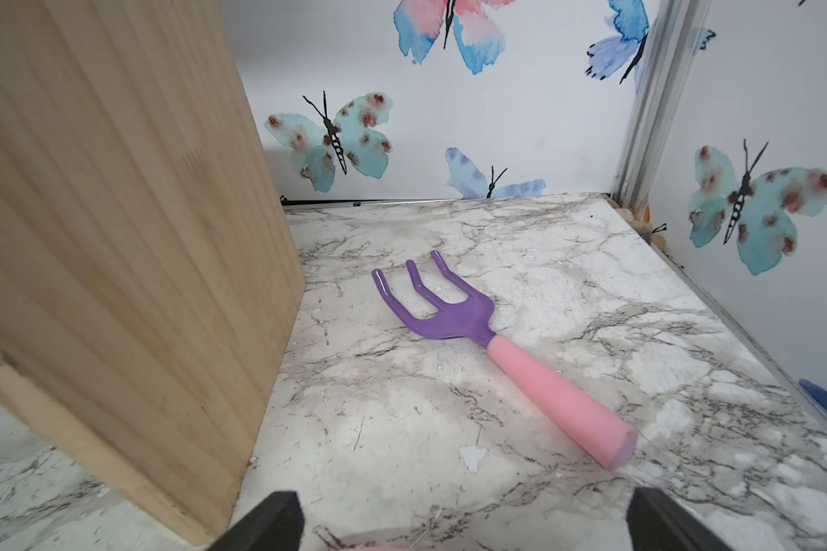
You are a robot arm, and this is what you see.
Query: Is the robot's tool lined up with the pink handle at (x=608, y=438), allowing 4 cm of error?
Result: no
Query: What distance along the pointing axis separates the jaws from the pink handle at (x=608, y=438)? Answer in cm. Just the number.
Result: 7.7
